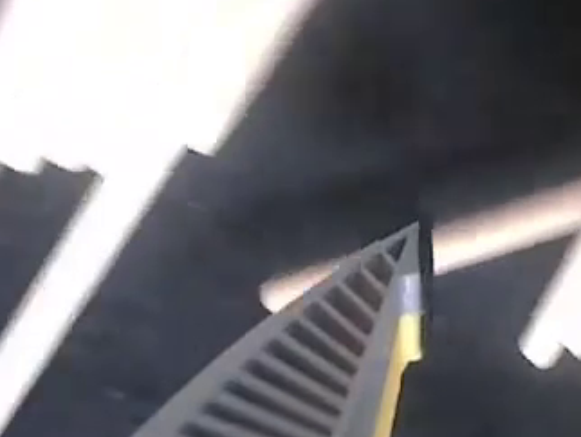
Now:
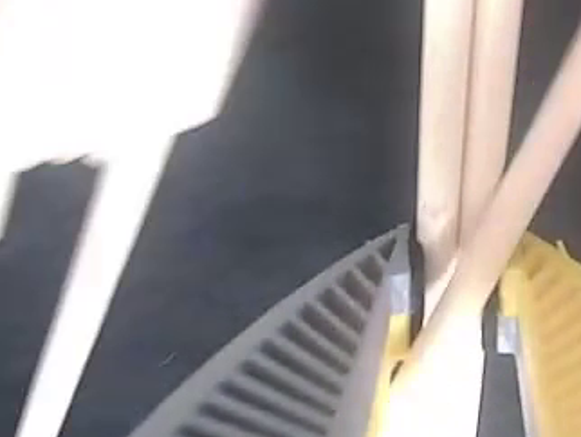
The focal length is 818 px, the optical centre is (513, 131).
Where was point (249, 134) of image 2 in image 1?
[274, 147]
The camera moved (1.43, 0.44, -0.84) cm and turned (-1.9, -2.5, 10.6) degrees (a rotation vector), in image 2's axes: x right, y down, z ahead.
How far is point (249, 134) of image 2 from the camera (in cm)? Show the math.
In image 1: (274, 147)
Lens distortion: small
Without the rotation = (274, 147) rotated by (1.9, 2.5, -10.6) degrees = (317, 160)
Parallax in x = 317 - 249 = 68 px
Pixels from centre = 317 - 513 = -196 px
Depth = (focal length * move right - pixels from centre * move ahead) / parallax = (818 * 1.43 - (-196) * (-0.84)) / 68 = (1169.74 - 164.64) / 68 = 1005.1 / 68 = 14.8 cm
